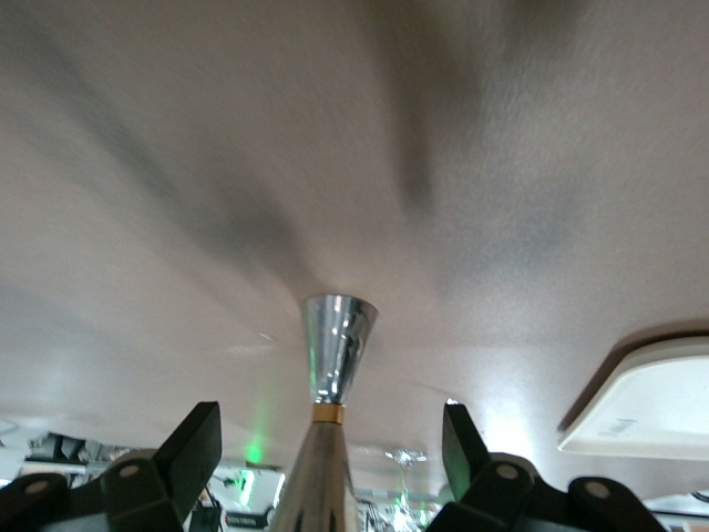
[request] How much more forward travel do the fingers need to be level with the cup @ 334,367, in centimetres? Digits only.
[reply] 4
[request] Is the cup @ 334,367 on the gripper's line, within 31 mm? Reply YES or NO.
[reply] YES
